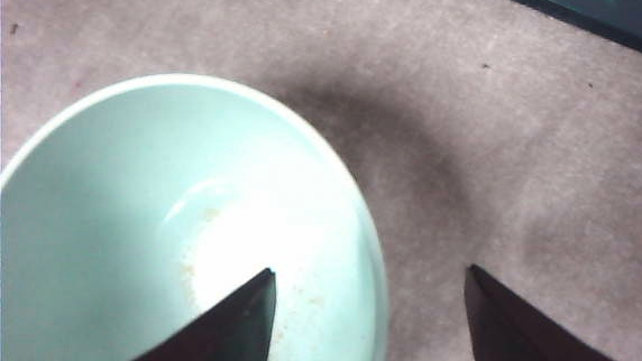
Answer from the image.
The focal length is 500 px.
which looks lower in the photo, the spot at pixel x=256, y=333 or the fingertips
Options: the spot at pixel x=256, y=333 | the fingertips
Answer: the spot at pixel x=256, y=333
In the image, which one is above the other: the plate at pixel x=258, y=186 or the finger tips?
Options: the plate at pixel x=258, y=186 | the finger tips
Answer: the plate at pixel x=258, y=186
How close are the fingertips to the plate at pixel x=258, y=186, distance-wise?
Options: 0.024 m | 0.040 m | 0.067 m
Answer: 0.067 m
